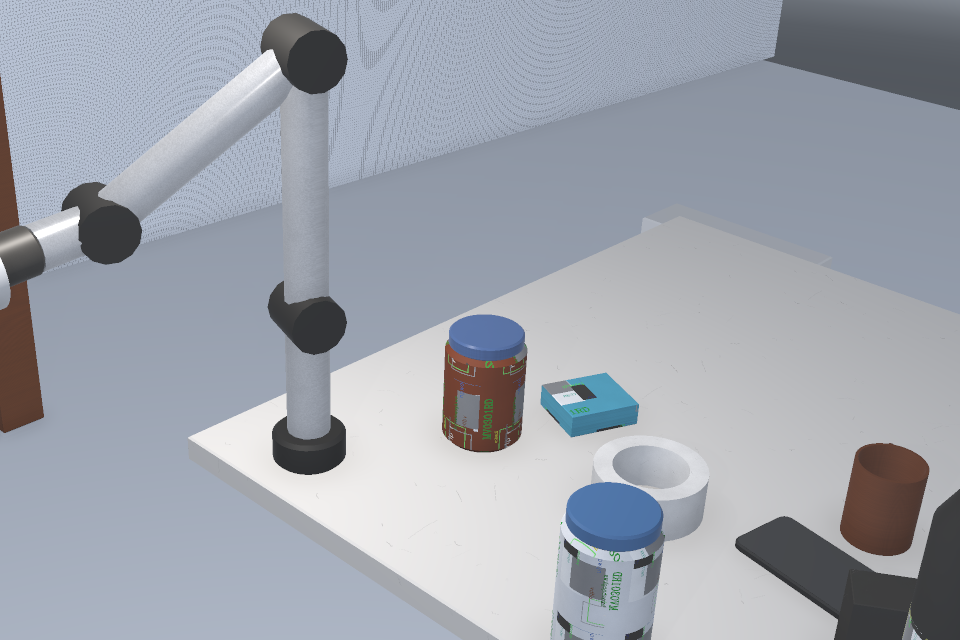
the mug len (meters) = 0.11
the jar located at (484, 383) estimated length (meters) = 0.14
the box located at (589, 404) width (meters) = 0.09
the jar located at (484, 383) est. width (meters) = 0.08
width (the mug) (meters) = 0.07
